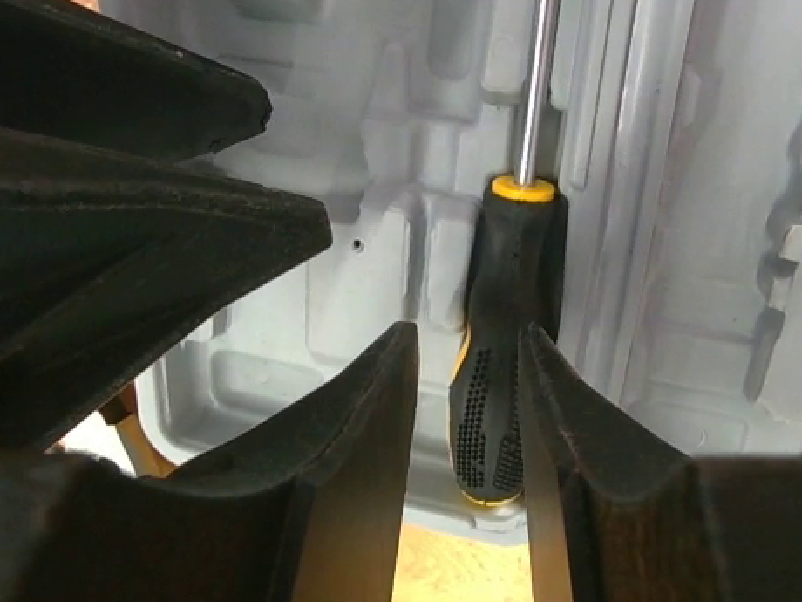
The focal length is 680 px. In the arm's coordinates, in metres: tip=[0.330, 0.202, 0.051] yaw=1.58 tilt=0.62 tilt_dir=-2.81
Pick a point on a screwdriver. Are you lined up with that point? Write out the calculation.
Screwdriver: pixel (513, 283)
Spot straight below the gripper: (475, 326)
Gap right in the picture ≈ 0.008 m
Gap up in the picture ≈ 0.011 m
Picture right, in the arm's axes = (cos(yaw), sin(yaw)) = (cos(1.58), sin(1.58)) = (-0.009, 1.000)
Picture up, in the arm's axes = (-sin(yaw), cos(yaw)) = (-1.000, -0.009)
Move = gap right · picture right + gap up · picture up = 0.008 · (-0.009, 1.000) + 0.011 · (-1.000, -0.009) = (-0.011, 0.008) m
New position = tip + move = (0.330, 0.202) + (-0.011, 0.008) = (0.319, 0.210) m
Distance to move = √((-0.011)² + 0.008²) = 0.014 m
Lined up (within 0.02 m)? 0.014 < 0.02, so yes
